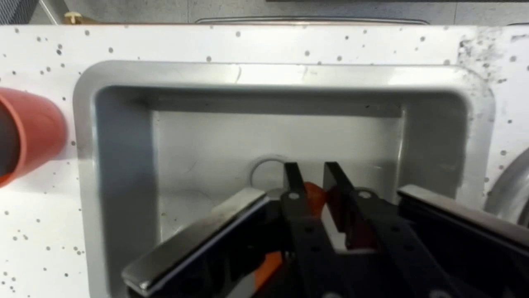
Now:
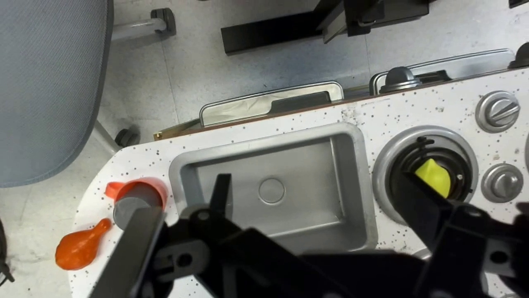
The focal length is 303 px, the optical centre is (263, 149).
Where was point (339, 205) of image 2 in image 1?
hidden
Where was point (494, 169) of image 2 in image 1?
out of view
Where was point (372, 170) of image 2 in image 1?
[492, 189]
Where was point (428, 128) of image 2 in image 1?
out of view
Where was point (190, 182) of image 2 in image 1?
[128, 130]
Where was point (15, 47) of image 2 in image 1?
out of view
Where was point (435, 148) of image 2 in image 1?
out of view
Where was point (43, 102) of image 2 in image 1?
out of view
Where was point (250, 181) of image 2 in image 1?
[235, 157]
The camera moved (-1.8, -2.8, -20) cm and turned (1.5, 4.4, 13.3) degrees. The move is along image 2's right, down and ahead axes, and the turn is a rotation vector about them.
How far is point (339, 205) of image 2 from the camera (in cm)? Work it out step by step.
Same point in image 1: hidden, so can't triangulate
Estimated depth: about 45.8 cm
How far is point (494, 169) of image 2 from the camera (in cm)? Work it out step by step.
Same point in image 1: out of view, so can't triangulate
Estimated depth: about 38.3 cm
